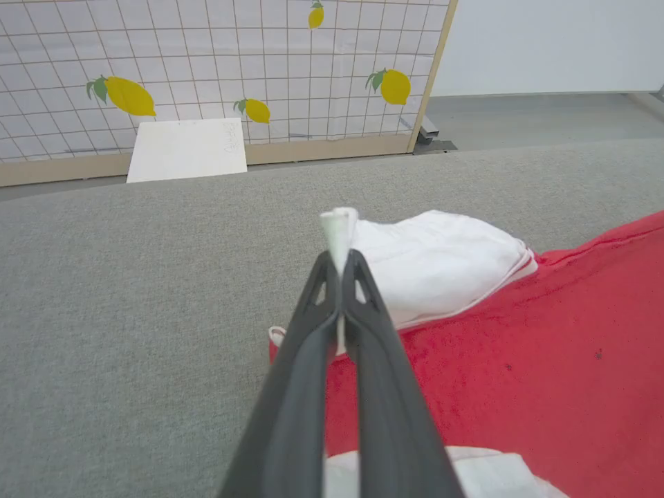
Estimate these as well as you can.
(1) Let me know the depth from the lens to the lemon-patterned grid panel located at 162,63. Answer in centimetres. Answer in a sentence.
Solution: The lemon-patterned grid panel located at 162,63 is at a depth of 58.4 centimetres.
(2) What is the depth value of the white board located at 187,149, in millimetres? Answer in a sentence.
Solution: Measured from the camera, the white board located at 187,149 is 633 millimetres away.
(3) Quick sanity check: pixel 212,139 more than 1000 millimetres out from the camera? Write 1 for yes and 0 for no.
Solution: 0
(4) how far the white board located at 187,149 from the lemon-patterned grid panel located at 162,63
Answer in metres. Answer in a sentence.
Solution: The Euclidean distance from the white board located at 187,149 to the lemon-patterned grid panel located at 162,63 measures 0.153 metres.
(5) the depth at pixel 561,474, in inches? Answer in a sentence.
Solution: The camera sees pixel 561,474 at a depth of 6.6 inches.
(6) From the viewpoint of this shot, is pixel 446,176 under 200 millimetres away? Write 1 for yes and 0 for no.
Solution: 0
